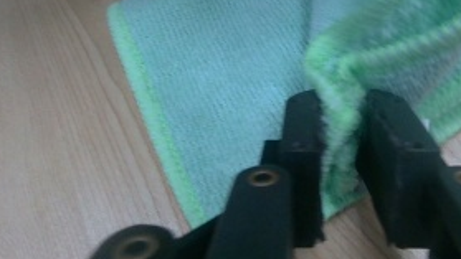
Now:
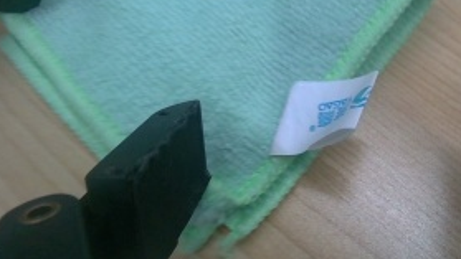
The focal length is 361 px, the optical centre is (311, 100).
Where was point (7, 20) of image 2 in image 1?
moved
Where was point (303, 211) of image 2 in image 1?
out of view
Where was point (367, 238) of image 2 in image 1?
out of view
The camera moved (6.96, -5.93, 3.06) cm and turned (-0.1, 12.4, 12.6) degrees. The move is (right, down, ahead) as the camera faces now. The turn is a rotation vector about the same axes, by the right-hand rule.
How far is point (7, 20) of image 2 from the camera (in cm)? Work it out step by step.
In image 1: it moved, so can't triangulate
Depth by eye ≈ 13.0 cm
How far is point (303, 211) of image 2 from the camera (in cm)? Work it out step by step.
In image 1: out of view, so can't triangulate
Depth by eye ≈ 10.7 cm
